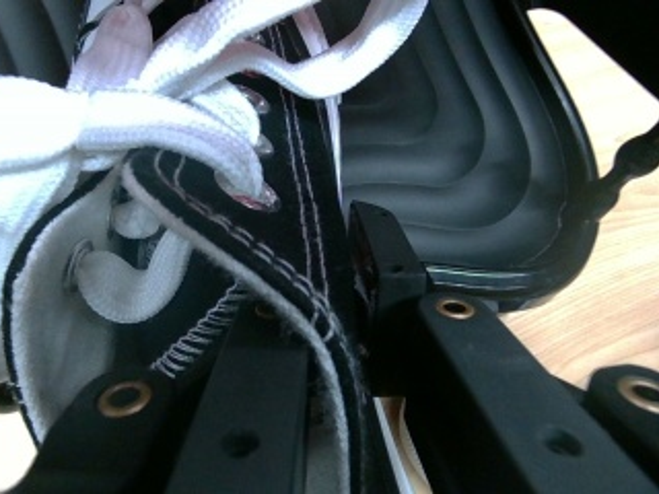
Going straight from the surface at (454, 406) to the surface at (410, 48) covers 21 cm.
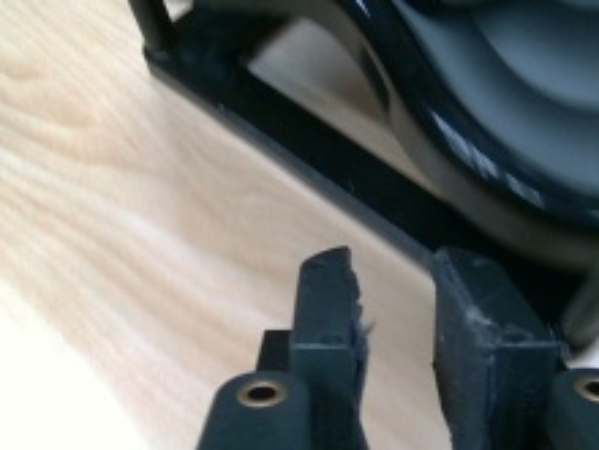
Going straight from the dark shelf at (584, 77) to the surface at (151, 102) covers 23 cm.
